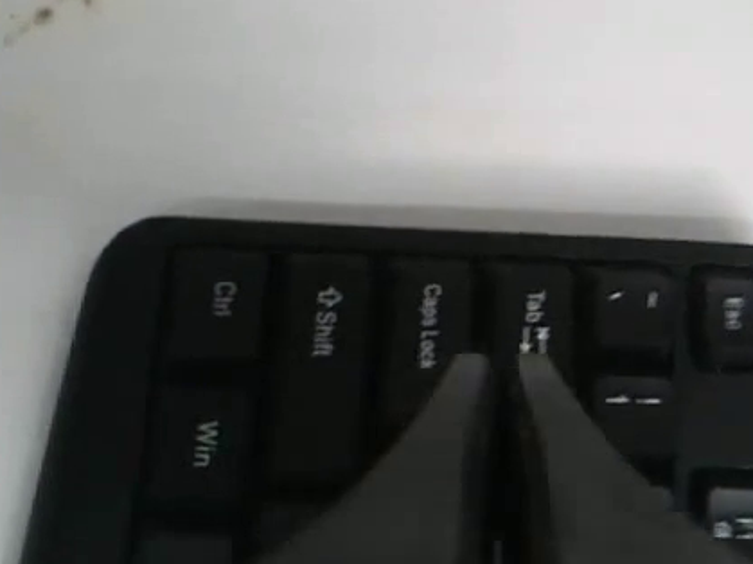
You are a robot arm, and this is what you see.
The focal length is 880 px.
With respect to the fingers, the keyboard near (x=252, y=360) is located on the left.
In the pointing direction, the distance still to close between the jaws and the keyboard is 1.5 inches.
